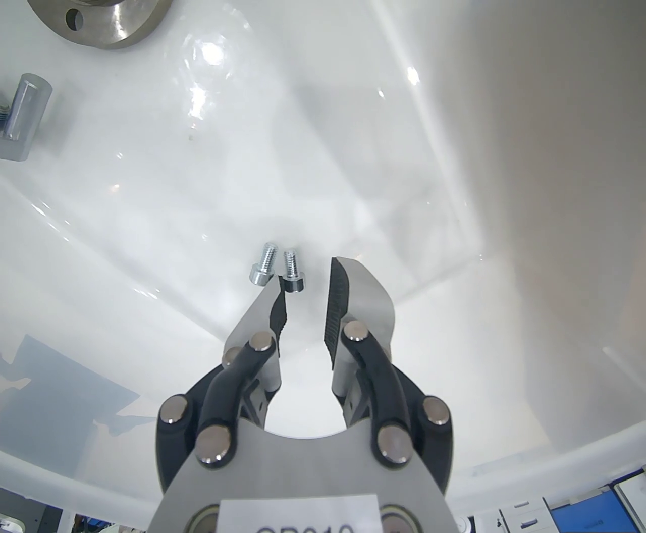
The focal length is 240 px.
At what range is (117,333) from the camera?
175 mm

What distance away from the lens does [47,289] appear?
150 mm

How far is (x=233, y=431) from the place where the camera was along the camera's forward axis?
0.060 m

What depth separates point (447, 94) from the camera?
98 mm

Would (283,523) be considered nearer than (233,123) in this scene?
Yes

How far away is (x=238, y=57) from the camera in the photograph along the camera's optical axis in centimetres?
9.1

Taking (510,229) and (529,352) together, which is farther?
(529,352)

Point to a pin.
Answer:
(22,113)

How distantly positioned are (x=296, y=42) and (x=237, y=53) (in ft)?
0.077

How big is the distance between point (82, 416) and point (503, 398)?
44.9 centimetres

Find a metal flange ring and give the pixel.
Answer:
[97, 19]

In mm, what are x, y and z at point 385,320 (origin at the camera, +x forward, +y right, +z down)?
(93, 27, 22)

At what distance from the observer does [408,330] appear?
183mm

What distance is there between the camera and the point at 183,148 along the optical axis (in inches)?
4.28

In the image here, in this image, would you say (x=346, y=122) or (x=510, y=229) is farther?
(x=510, y=229)

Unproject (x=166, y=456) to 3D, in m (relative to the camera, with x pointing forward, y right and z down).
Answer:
(0.060, -0.039, 0.050)

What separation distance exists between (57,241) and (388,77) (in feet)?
0.632

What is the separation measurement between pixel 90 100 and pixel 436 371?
0.961 ft

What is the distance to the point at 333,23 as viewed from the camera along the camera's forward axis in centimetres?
8.4
